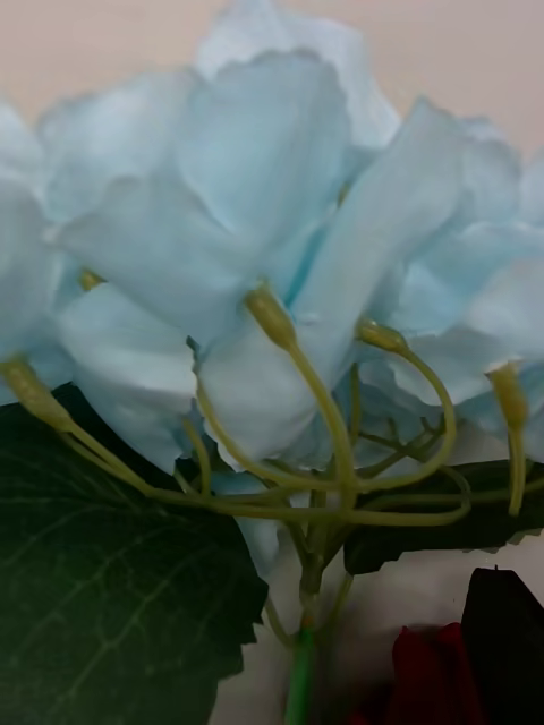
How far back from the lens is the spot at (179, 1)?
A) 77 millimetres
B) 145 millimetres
B

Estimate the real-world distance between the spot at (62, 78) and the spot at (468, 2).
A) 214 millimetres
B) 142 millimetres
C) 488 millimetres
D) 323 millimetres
B

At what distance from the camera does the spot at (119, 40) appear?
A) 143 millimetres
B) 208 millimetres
A

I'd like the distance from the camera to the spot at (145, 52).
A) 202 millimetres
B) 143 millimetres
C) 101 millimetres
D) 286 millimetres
B

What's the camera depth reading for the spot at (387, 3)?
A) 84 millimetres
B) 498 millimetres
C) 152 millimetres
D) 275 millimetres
C

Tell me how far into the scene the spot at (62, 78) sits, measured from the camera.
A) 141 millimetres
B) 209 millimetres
A

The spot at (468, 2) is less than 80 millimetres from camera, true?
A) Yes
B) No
B

